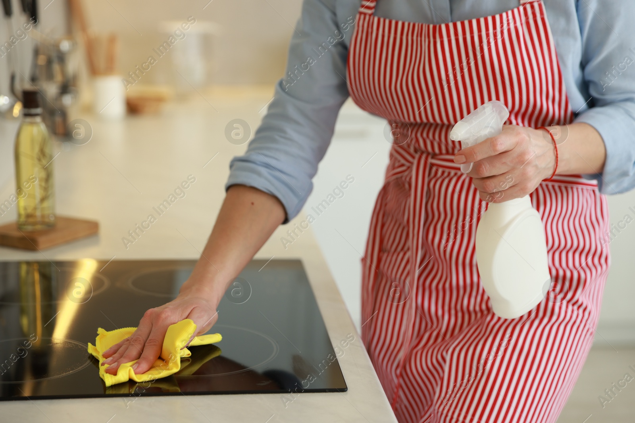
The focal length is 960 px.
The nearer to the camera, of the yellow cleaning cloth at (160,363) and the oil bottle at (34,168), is the yellow cleaning cloth.
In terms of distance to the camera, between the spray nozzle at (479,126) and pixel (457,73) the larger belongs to pixel (457,73).
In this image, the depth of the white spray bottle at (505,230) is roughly 1.14 m.
